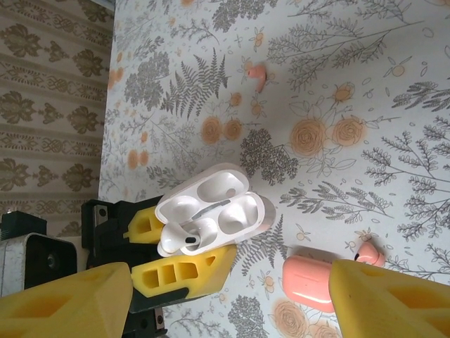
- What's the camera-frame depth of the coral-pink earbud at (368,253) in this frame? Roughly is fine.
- 23 centimetres
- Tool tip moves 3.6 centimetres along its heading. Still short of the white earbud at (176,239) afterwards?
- Yes
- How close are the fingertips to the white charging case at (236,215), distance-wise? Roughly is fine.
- 6 centimetres
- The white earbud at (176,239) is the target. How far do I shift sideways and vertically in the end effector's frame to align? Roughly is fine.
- Left by 3 centimetres; down by 3 centimetres
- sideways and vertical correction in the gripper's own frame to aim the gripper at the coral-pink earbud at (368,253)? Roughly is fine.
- Right by 12 centimetres; down by 9 centimetres
